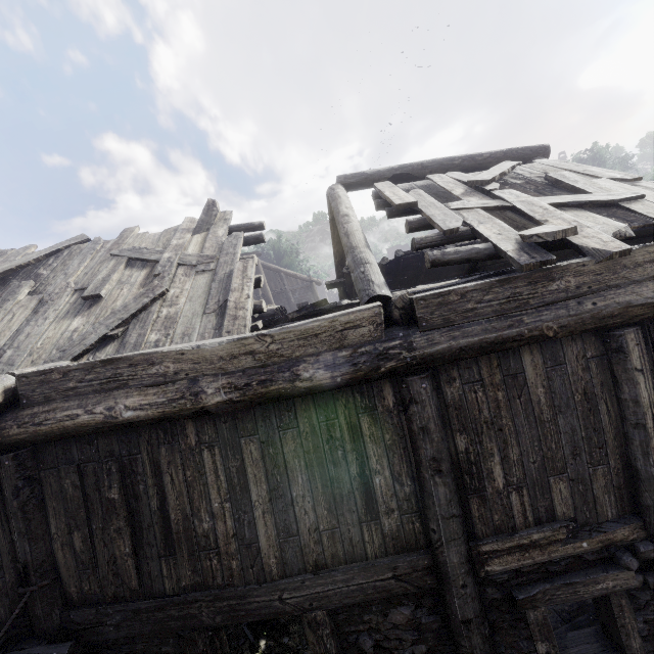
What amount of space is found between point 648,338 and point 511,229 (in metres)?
1.96

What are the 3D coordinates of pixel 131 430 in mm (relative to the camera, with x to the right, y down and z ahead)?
(-2311, 1225, 3861)

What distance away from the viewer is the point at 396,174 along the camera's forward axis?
808 centimetres

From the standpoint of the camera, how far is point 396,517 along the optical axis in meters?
3.80

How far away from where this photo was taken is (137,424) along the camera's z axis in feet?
12.5

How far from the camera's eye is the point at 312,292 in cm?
2694

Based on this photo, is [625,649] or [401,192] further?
[401,192]

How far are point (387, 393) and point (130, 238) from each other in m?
7.13

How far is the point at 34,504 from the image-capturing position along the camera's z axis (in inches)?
149

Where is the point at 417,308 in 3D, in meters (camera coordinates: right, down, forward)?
(1.03, -0.22, 3.74)

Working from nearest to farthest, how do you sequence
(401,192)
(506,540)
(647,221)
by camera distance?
(506,540), (647,221), (401,192)

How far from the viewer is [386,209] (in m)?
6.04

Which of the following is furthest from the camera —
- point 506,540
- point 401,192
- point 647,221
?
point 401,192

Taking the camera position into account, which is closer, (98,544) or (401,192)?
(98,544)

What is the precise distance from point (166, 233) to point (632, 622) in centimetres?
984

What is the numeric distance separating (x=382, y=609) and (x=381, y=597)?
21 centimetres

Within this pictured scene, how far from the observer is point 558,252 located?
7250 mm

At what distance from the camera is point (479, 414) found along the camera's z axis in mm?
3750

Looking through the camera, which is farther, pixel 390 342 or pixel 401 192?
pixel 401 192

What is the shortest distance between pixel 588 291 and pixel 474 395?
171 centimetres

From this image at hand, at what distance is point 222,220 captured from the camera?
7.66m

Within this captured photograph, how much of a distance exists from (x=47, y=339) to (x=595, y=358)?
780cm

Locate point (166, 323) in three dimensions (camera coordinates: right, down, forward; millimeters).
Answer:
(-2576, -57, 5234)
